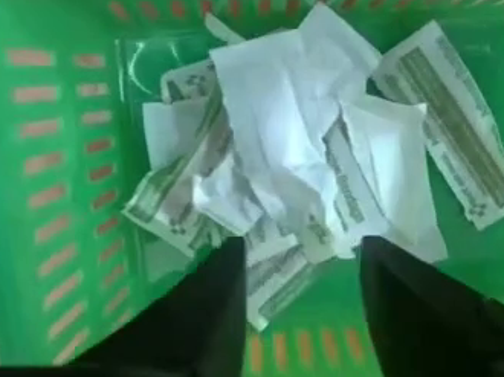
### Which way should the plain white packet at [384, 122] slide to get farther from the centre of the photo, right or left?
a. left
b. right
b

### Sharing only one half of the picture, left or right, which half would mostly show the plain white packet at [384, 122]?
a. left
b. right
b

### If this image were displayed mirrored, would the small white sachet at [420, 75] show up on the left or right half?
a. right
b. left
b

